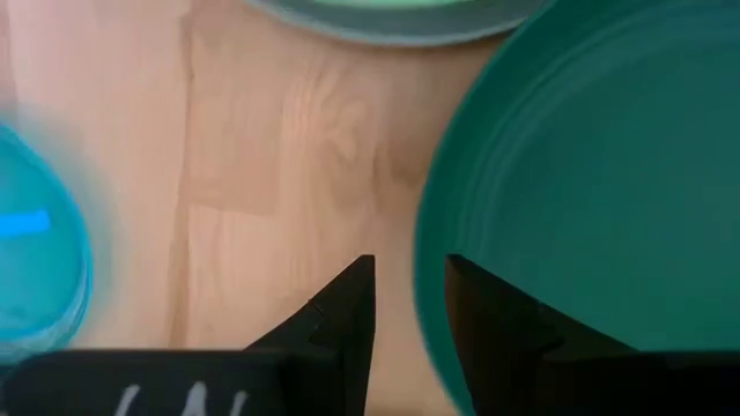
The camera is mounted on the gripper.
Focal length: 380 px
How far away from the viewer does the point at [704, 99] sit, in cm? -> ~16 cm.
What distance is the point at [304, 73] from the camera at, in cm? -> ~17 cm.
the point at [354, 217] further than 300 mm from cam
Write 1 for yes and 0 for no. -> 0
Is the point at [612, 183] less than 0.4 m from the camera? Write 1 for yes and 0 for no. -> 1
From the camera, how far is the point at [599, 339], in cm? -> ~6 cm.
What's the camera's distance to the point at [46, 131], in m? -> ~0.19 m.
